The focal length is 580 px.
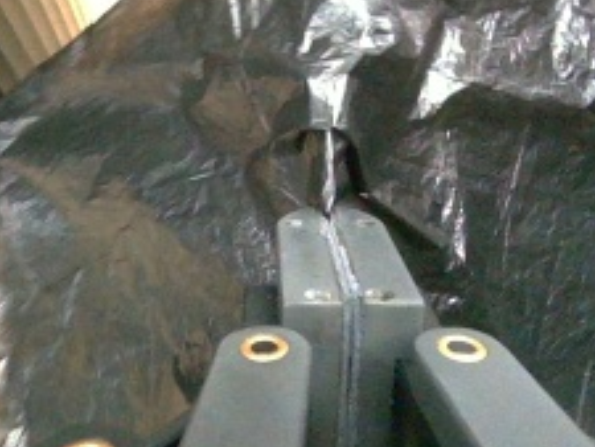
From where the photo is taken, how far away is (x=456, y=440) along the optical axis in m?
0.06

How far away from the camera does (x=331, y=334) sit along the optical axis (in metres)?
0.08

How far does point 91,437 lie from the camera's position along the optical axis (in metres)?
0.06

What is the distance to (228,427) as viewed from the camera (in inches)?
2.26
